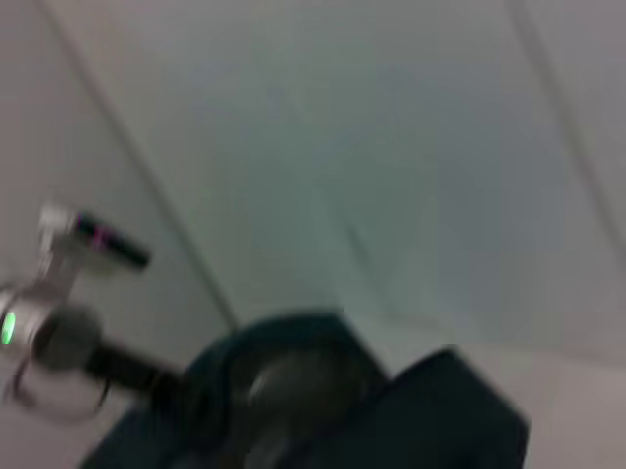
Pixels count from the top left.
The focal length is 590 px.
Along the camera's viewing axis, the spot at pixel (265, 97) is 69.8cm out.
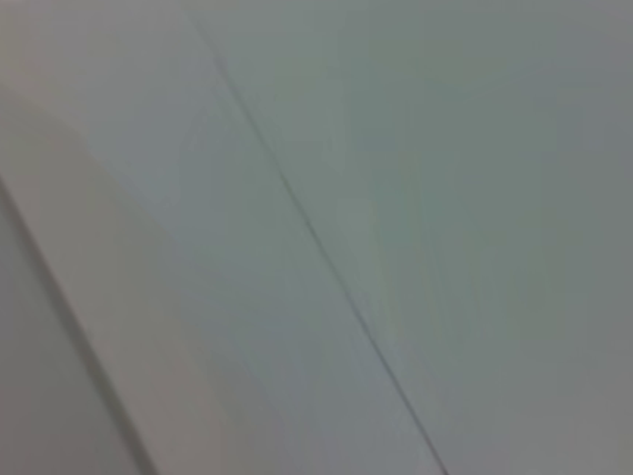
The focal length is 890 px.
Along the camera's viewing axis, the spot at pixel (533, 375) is 52.5cm out.
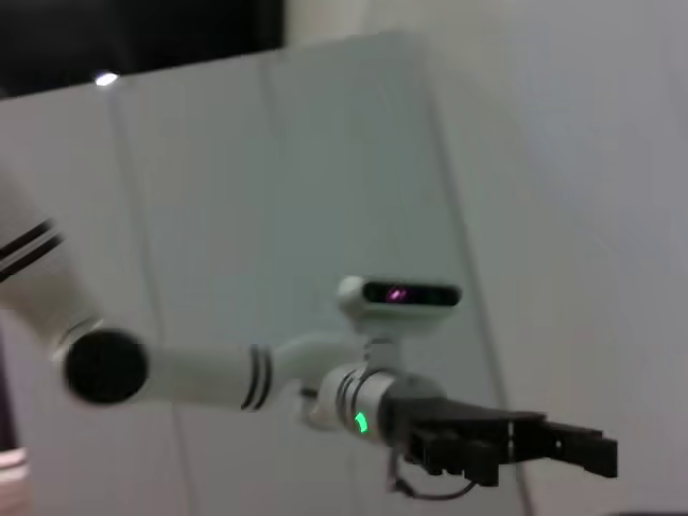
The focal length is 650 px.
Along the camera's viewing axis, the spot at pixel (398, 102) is 141.2cm out.
